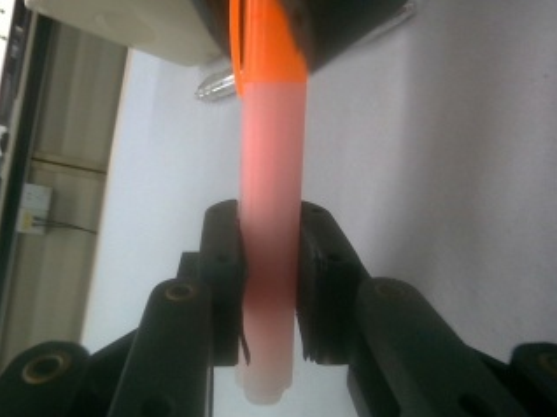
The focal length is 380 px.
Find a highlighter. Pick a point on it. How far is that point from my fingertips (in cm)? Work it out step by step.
Where the fingertips would meet: at (260, 234), depth ≈ 11.4 cm
Highlighter: at (270, 216), depth ≈ 8.5 cm
Ahead = object depth - fingertip depth = 8.5 - 11.4 = -2.9 cm
Right of the fingertips ≈ 0.0 cm
Down from the fingertips ≈ -0.6 cm
Straight-line distance = √(ahead² + right² + down²) = √((-2.9)² + 0.0² + (-0.6)²) = 3.0 cm
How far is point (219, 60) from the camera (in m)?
0.240
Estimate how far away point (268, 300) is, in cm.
8.8
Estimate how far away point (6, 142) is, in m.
1.570
